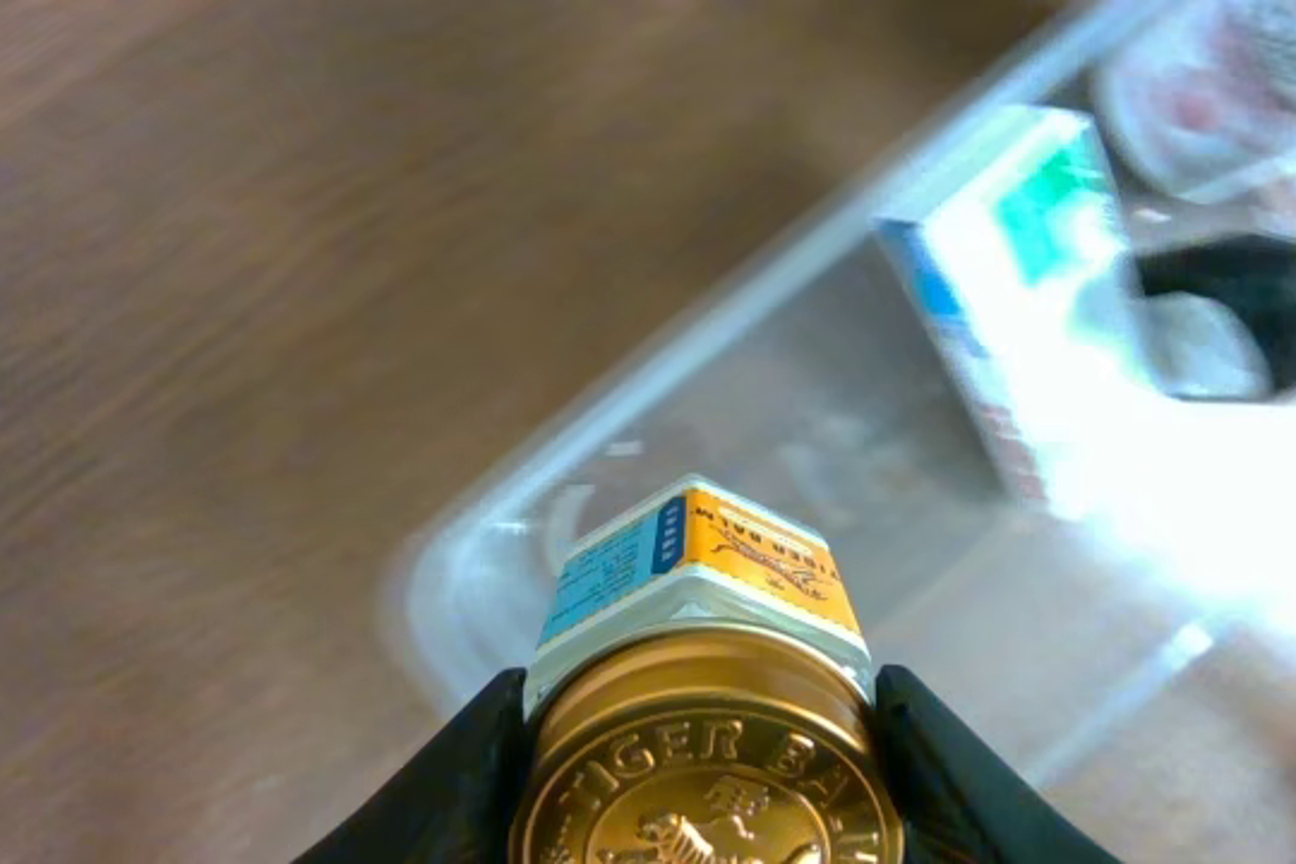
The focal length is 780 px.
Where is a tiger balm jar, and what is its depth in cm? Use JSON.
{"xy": [697, 687], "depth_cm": 7.6}
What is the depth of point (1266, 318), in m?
0.210
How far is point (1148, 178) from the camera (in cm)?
28.3
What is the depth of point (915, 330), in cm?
27.8
